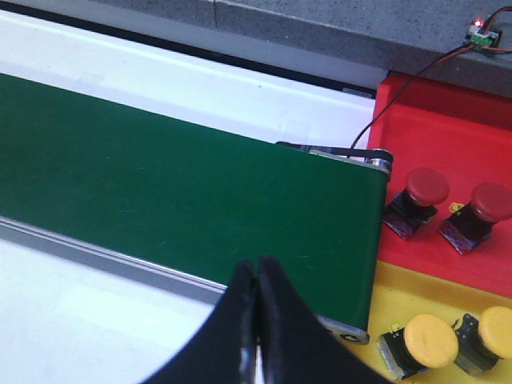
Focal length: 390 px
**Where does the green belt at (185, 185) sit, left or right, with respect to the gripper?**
left

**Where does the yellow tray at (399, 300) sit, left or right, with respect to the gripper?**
right

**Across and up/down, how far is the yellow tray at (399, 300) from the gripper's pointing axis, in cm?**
13.3 right, 16.3 down

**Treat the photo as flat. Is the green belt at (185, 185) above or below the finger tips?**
above

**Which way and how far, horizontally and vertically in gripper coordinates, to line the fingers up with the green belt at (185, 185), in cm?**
6.6 left, 5.6 down

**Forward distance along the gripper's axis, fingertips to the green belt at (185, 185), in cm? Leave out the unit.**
23.3

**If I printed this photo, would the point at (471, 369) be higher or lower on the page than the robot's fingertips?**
lower

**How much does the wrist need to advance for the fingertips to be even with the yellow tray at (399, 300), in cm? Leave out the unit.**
21.4

